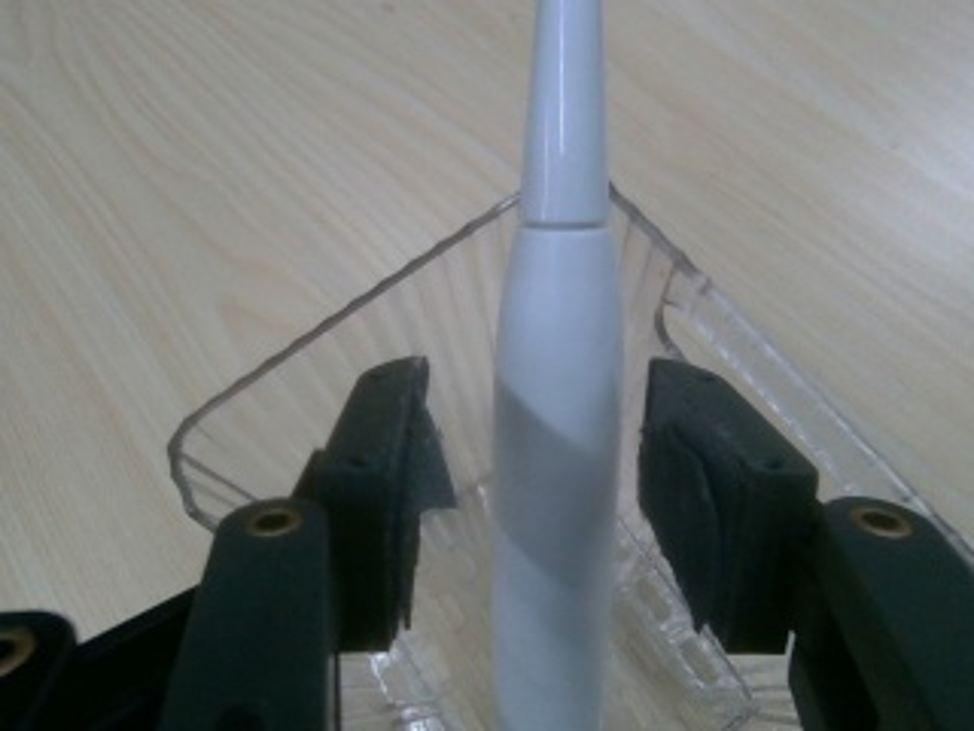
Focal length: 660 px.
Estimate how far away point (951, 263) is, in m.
0.237
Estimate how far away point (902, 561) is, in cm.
6.2
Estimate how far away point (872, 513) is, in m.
0.069
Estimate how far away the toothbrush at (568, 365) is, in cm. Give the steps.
Actual size ≈ 1.7 cm
Edge pixels: (496, 362), (618, 368)
Size in pixels = √((618 - 496)² + (368 - 362)²) = 122 px
Depth = focal length · actual size / size in pixels = 660 · 1.7 / 122 = 9.2 cm
